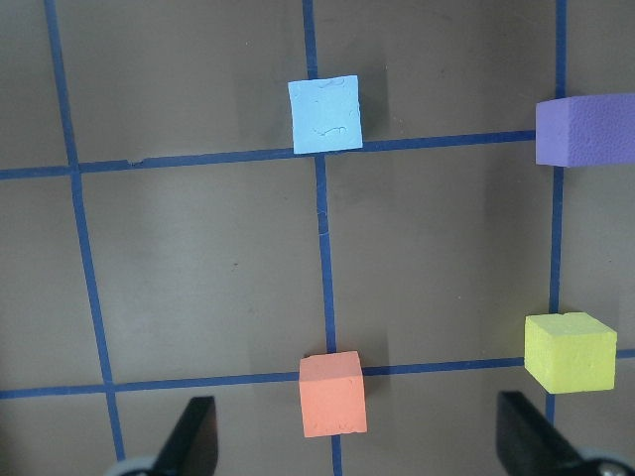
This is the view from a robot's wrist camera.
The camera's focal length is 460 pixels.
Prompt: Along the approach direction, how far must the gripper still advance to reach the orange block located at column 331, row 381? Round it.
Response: 27 cm

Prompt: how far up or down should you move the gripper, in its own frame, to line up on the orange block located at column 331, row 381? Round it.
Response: 10 cm down

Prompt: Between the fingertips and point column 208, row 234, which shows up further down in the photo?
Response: the fingertips

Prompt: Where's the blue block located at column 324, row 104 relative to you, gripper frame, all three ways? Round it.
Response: 1 cm left, 15 cm up, 24 cm forward

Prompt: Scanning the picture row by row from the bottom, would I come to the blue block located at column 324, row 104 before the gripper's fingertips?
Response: no

